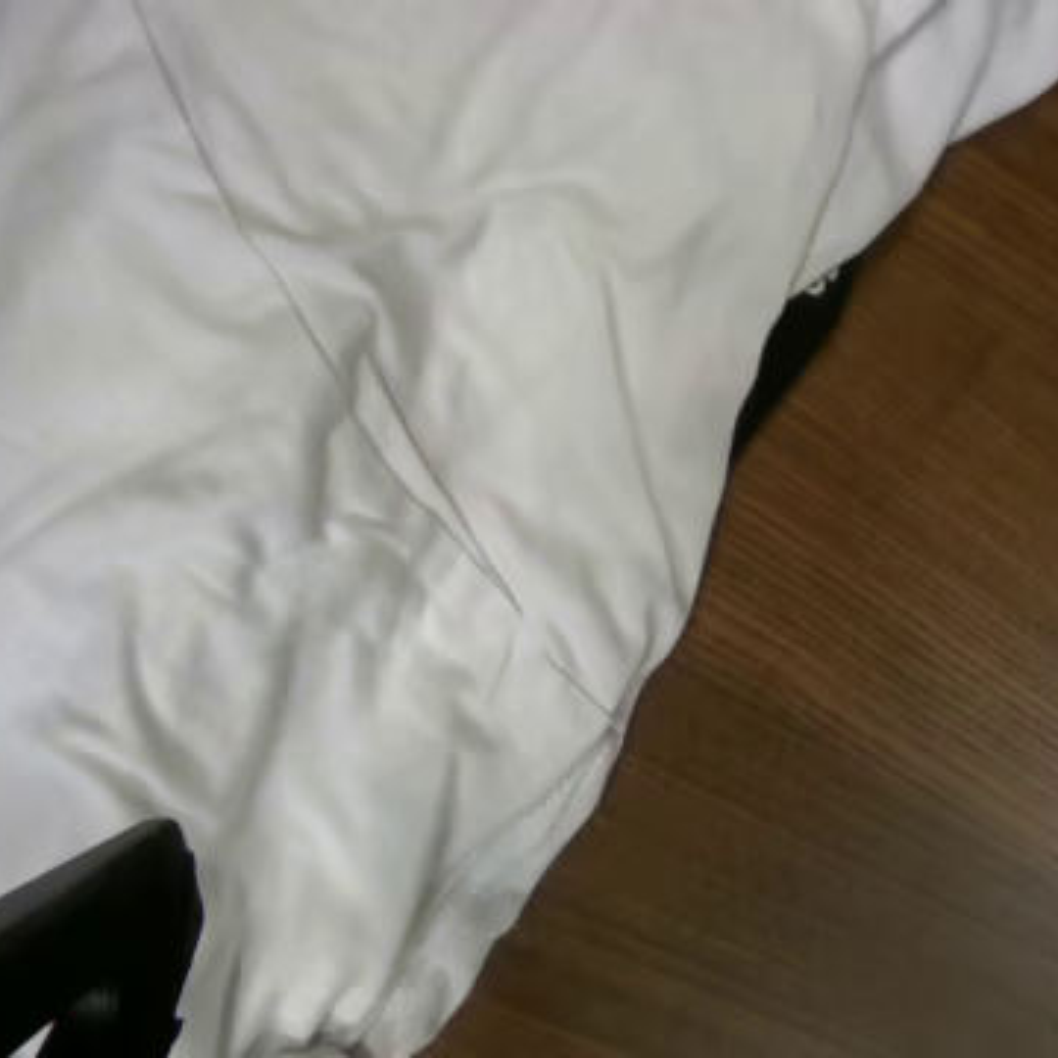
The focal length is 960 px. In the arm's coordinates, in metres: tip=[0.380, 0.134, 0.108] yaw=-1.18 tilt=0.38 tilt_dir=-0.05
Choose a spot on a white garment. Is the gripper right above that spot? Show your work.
White garment: at (257, 298)
Going straight down, the gripper lands at: (573, 637)
Offset right in the image ≈ -0.057 m
Offset up in the image ≈ 0.064 m
Image right, in the arm's axes = (cos(yaw), sin(yaw)) = (cos(-1.18), sin(-1.18)) = (0.381, -0.925)
Image up, in the arm's axes = (-sin(yaw), cos(yaw)) = (0.925, 0.381)
Move = offset right × image right + offset up × image up = -0.057 × (0.381, -0.925) + 0.064 × (0.925, 0.381) = (0.037, 0.077) m
New position = tip + move = (0.380, 0.134) + (0.037, 0.077) = (0.417, 0.211) m
Length of the move = √(0.037² + 0.077²) = 0.085 m
Lined up (within 0.02 m)? 0.085 ≥ 0.02, so no
